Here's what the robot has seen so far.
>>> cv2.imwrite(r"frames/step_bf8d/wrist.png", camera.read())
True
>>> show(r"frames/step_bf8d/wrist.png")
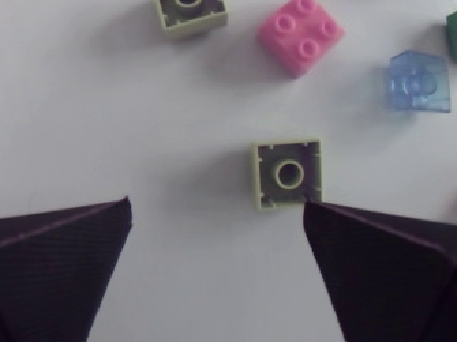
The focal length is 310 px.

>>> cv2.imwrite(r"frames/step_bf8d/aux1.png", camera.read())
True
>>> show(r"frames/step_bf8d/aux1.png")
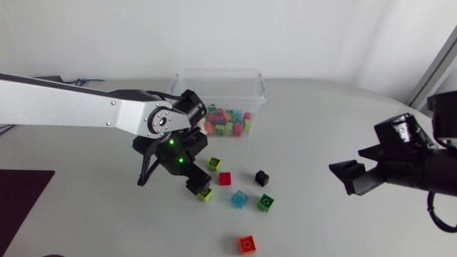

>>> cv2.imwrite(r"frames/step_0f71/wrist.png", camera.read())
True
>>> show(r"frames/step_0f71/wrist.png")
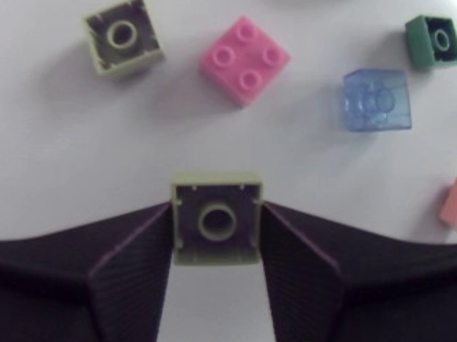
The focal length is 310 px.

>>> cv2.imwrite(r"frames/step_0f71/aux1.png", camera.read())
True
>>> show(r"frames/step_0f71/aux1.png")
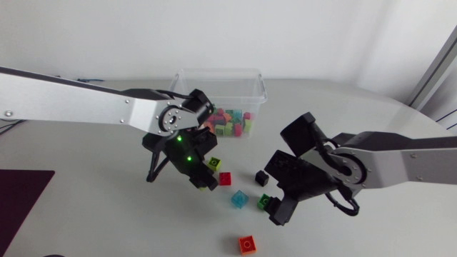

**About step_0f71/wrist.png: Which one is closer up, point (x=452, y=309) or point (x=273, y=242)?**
point (x=452, y=309)

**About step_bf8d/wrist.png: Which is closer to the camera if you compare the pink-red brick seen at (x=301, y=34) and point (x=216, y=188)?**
pink-red brick seen at (x=301, y=34)

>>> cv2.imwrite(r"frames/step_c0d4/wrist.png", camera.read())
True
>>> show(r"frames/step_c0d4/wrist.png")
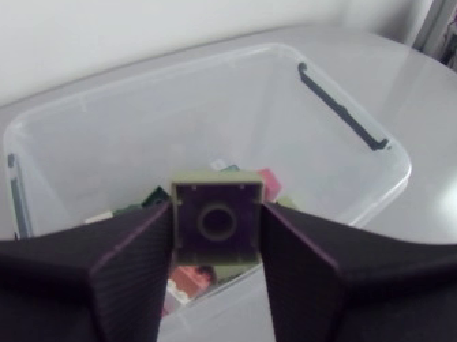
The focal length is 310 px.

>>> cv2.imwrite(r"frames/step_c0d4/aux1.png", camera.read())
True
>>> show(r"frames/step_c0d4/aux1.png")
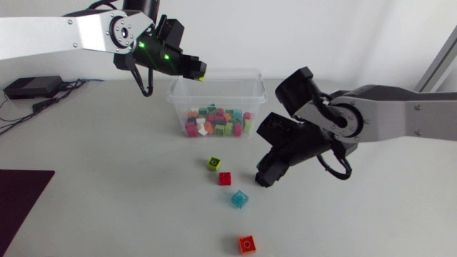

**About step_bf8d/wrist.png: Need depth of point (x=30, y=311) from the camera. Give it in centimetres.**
5.5

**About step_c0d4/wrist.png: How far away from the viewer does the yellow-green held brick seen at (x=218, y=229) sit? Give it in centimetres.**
11.1

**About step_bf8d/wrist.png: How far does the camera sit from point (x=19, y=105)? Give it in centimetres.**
15.1

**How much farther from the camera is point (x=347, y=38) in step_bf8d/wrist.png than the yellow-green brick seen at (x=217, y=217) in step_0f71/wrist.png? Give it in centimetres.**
4.4

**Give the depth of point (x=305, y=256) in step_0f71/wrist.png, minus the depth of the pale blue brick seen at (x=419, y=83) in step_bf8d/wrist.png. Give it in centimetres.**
-7.0

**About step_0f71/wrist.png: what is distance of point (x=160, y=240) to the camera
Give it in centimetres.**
9.3

